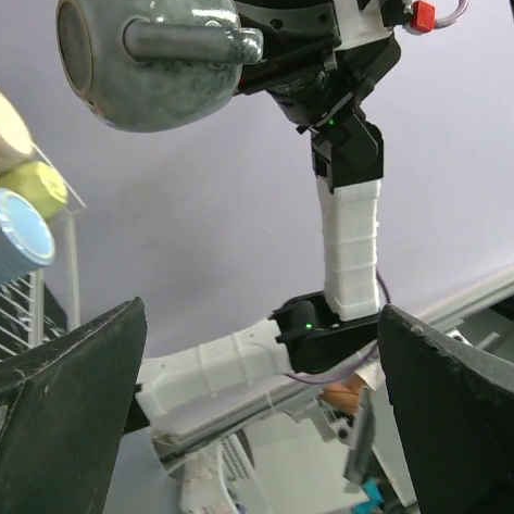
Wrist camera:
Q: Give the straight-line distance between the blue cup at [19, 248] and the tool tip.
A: 16.2 in
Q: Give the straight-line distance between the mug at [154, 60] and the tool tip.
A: 5.6 in
